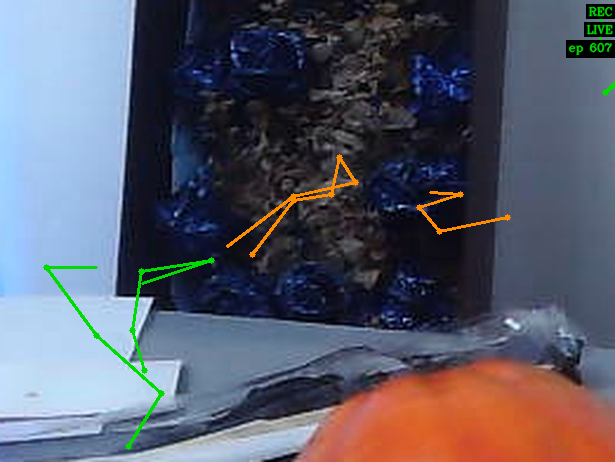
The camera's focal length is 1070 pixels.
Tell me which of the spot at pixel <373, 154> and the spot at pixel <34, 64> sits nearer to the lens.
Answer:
I'd say the spot at pixel <373, 154>.
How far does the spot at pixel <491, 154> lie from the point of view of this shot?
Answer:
24.3 inches or so.
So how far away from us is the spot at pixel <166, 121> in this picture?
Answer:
Somewhere near 26.0 inches.
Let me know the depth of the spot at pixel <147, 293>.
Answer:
24.9 inches from the camera.
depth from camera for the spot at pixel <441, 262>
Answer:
That's 24.0 inches.
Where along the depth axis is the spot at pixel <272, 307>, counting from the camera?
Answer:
Depth: 24.3 inches.
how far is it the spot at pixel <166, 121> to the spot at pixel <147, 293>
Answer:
The distance is about 4.2 inches.
